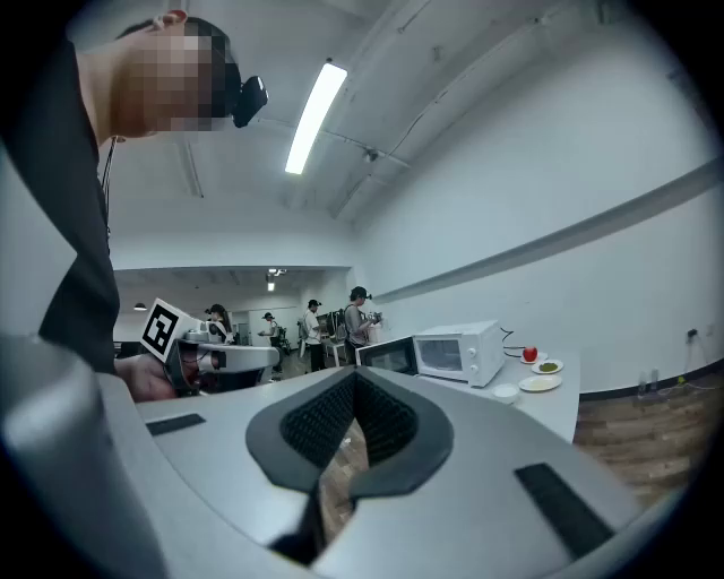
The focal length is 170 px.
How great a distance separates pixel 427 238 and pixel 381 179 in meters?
1.207

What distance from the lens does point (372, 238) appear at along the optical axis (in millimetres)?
2987

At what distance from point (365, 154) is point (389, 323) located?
2.570m

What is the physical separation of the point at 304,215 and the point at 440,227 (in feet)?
7.833

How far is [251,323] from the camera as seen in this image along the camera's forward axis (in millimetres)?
4901

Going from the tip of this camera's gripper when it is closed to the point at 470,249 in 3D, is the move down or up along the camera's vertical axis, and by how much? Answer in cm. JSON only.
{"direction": "up", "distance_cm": 43.9}

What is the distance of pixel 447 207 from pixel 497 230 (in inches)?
25.05

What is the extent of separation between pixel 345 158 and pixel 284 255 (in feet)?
5.801

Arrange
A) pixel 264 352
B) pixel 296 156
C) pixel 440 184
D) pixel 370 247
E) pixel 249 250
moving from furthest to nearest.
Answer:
pixel 370 247 > pixel 249 250 > pixel 440 184 > pixel 296 156 > pixel 264 352

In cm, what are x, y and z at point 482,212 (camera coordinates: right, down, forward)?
(119.5, -73.6, 138.6)

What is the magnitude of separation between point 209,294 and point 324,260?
4586mm

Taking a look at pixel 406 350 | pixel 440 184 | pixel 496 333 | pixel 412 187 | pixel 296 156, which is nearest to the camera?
pixel 496 333

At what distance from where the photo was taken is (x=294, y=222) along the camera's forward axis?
112.69 inches

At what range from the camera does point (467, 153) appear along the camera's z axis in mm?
1379

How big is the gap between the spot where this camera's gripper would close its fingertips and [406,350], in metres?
0.962

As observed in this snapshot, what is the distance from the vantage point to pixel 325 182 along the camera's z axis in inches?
100.35

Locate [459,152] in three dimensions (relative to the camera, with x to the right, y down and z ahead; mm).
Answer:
(1113, -1513, 1454)

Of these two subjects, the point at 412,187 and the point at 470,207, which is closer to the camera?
the point at 470,207

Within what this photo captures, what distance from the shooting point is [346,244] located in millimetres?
3340

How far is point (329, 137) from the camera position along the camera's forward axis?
1647mm

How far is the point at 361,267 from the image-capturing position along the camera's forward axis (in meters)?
3.372

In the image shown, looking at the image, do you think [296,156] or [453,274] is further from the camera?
[453,274]

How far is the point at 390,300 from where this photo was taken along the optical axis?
2880 millimetres

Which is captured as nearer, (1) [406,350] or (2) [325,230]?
(1) [406,350]

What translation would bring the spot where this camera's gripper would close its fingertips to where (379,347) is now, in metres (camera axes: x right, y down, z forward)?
(0.113, 0.284, 0.808)

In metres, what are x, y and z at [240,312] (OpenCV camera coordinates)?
(-4.004, 0.856, 4.995)

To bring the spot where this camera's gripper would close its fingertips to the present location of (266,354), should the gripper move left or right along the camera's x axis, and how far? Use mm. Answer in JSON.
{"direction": "left", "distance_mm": 109}
